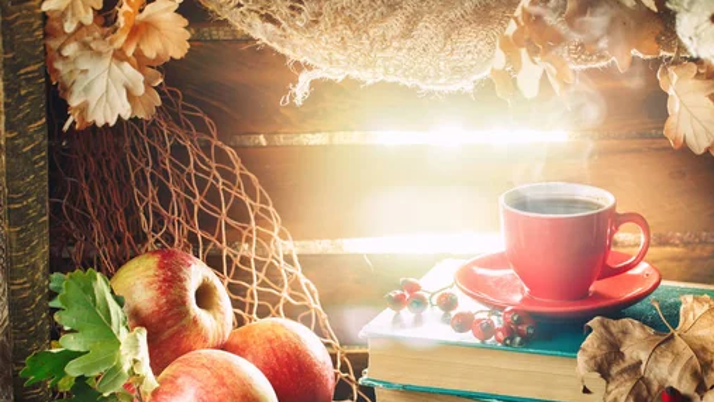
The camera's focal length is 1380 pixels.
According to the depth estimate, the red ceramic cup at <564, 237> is thirty-one inches from the camera.
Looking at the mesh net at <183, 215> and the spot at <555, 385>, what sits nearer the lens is the spot at <555, 385>.
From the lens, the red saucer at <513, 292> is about thirty-three inches away.
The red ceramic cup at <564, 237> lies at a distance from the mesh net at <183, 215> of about twelve inches.
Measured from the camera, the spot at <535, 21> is twenty-nine inches away.
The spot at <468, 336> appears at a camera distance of thirty-two inches.
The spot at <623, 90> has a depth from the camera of thirty-eight inches.
